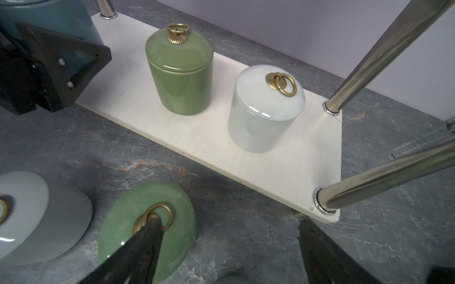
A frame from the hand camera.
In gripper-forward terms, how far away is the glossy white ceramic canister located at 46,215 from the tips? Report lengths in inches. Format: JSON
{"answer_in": 1.4}

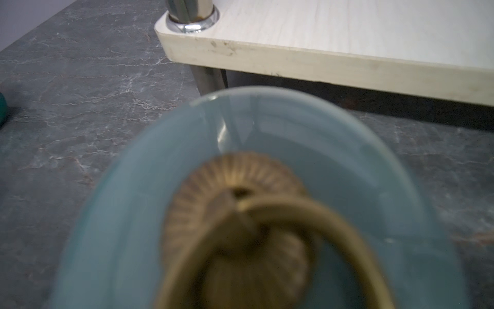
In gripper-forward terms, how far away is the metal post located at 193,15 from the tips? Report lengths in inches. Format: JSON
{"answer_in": 2.0}

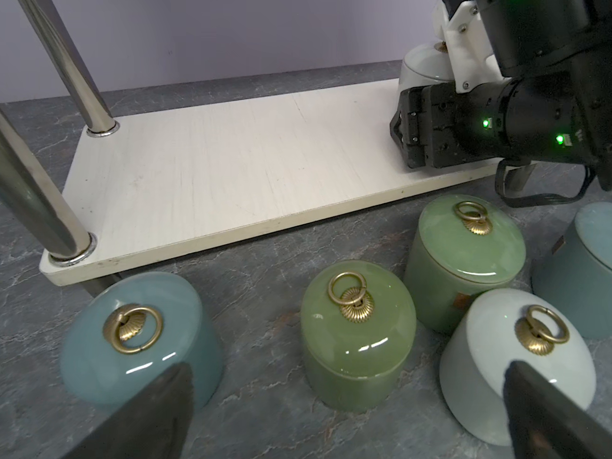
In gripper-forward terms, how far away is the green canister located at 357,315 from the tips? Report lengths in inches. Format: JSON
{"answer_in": 3.1}

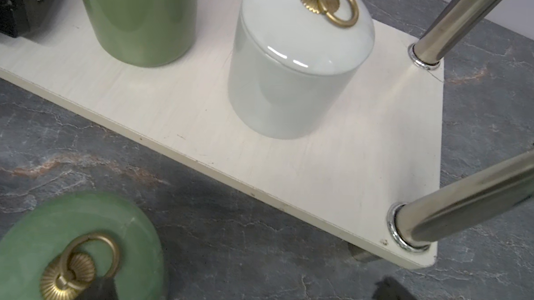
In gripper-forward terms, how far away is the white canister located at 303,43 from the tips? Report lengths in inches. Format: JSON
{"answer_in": 3.4}

